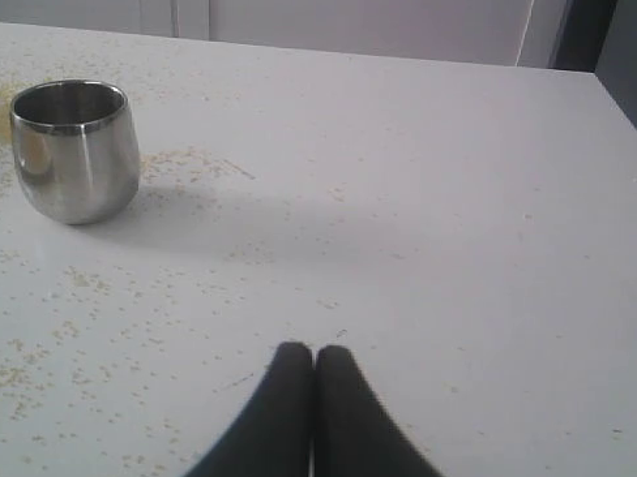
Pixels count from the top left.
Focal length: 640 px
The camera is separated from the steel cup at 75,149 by 39.0 centimetres.
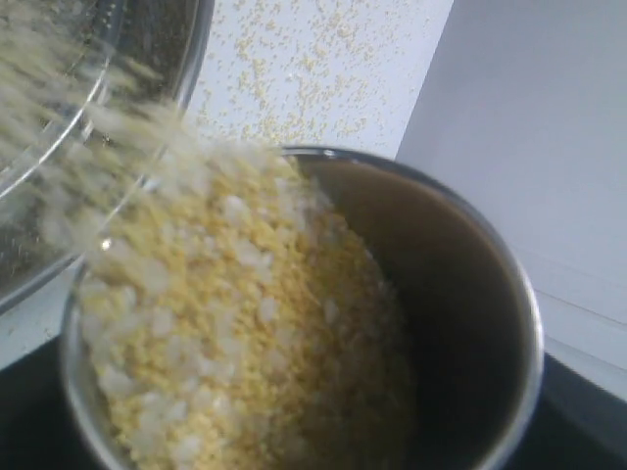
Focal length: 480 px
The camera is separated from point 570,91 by 89.6 centimetres.
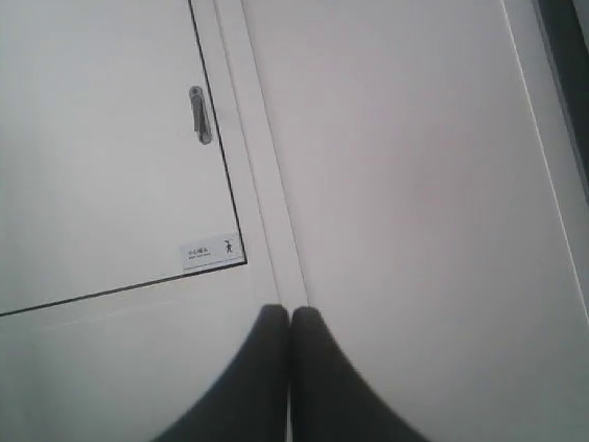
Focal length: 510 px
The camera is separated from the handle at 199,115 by 116.8 centimetres.
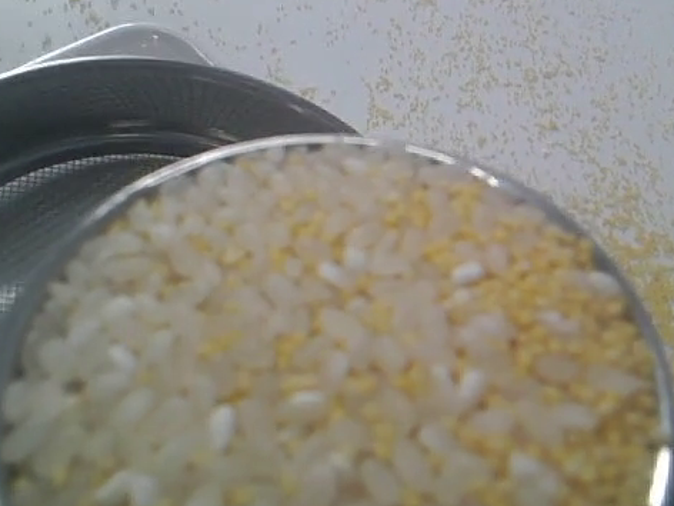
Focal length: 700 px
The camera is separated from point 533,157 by 40.0 centimetres.
